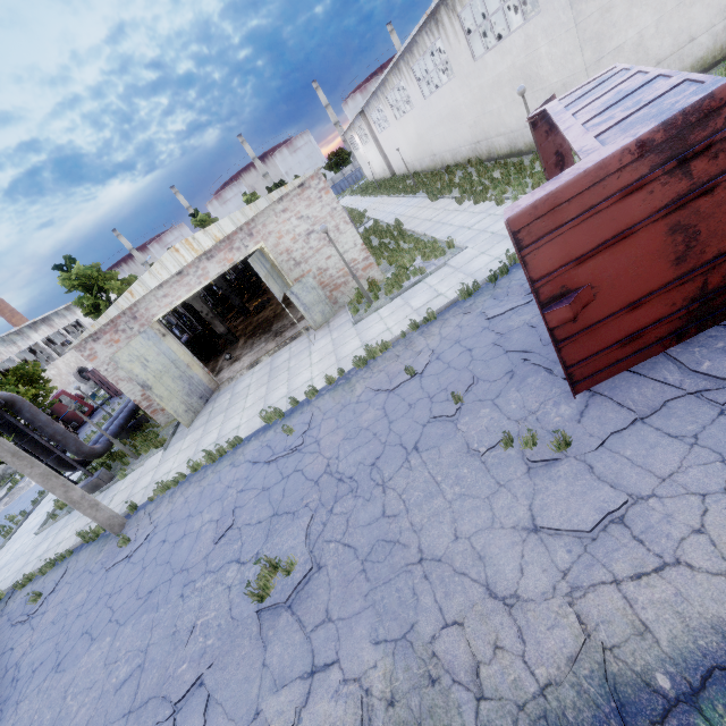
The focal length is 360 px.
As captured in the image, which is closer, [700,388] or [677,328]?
[700,388]

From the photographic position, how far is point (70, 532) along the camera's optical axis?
1333 cm

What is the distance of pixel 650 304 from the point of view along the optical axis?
16.7 feet

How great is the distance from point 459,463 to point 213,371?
16.7 m

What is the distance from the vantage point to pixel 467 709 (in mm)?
3643

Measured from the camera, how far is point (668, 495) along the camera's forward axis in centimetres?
409

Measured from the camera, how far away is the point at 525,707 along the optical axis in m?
3.42

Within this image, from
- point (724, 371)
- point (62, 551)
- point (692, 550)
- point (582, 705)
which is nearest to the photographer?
point (582, 705)

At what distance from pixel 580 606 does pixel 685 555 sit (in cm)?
115

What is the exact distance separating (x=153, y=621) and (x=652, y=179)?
10.9m

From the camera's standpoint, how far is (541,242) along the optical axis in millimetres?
4543

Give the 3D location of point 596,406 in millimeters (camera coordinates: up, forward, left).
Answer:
(-645, 5359, -3442)

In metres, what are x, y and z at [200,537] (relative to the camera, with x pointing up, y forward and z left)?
(-4.10, 8.54, 3.83)

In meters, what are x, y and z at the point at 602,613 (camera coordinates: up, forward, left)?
(-2.51, 3.64, -2.40)

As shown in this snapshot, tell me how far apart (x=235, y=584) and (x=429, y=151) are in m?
32.6

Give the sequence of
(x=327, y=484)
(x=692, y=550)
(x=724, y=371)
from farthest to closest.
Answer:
(x=327, y=484)
(x=724, y=371)
(x=692, y=550)

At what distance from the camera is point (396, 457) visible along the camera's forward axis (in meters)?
6.96

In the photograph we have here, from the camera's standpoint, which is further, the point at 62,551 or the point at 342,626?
the point at 62,551

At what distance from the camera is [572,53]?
42.7 ft

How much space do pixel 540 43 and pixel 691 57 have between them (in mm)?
5332

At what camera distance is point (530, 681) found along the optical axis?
355cm

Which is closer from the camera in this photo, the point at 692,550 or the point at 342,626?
the point at 692,550

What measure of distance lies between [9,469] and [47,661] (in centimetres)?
3183
